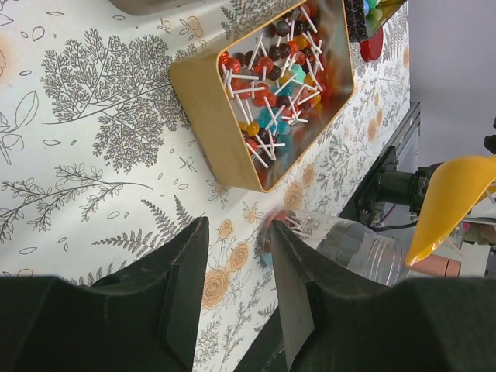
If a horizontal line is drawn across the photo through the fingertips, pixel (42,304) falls below it.
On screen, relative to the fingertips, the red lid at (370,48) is higher.
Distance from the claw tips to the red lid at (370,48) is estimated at 421 mm.
